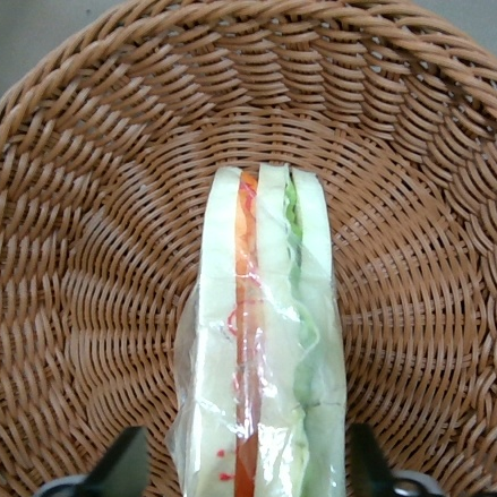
The sandwich located at (262,374) lies roughly 3.5 centimetres from the fingertips.
